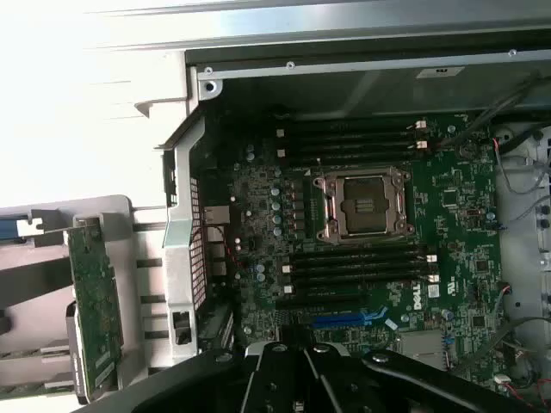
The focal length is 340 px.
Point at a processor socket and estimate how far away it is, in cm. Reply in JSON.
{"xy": [364, 206], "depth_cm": 35.1}
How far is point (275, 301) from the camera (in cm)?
35.0
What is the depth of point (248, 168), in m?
0.35
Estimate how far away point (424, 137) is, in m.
0.35
